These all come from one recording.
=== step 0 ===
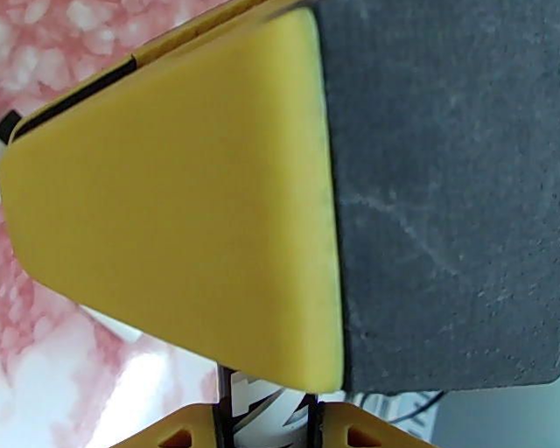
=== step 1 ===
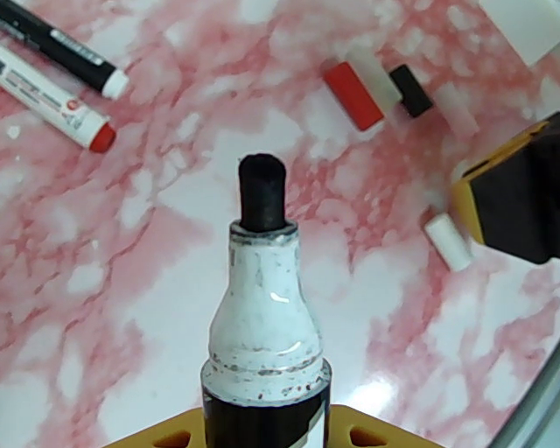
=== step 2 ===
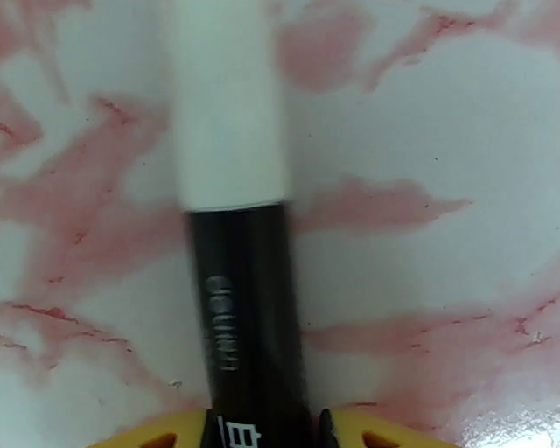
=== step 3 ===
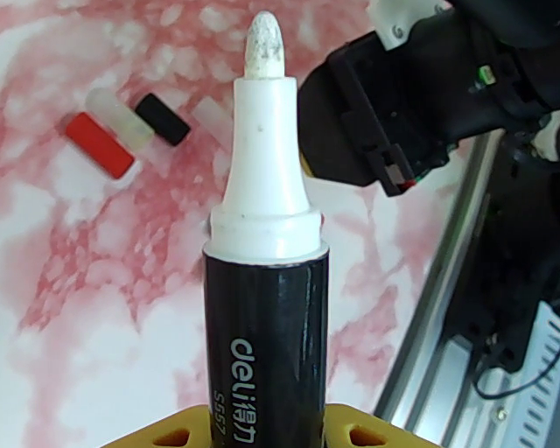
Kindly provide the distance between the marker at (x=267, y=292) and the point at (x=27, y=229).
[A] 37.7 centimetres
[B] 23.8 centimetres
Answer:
[B] 23.8 centimetres
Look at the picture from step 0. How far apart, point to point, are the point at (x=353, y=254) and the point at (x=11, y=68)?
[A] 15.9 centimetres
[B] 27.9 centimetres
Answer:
[B] 27.9 centimetres
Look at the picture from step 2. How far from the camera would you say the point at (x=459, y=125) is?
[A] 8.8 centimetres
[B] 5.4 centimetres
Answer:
[A] 8.8 centimetres
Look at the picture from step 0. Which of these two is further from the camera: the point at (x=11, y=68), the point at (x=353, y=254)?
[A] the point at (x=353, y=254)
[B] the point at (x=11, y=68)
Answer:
[B] the point at (x=11, y=68)
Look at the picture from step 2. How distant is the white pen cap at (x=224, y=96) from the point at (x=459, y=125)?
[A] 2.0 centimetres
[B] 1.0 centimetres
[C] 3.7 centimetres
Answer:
[C] 3.7 centimetres
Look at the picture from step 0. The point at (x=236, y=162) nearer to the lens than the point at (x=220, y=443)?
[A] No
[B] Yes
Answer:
[B] Yes
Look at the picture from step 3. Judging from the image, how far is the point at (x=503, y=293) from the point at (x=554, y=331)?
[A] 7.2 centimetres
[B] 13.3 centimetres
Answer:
[A] 7.2 centimetres
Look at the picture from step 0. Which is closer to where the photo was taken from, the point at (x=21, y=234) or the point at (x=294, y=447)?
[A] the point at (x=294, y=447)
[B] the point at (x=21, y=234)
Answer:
[B] the point at (x=21, y=234)
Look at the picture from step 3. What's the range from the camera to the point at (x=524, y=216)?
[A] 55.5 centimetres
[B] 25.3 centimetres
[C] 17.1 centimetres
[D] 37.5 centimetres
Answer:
[D] 37.5 centimetres
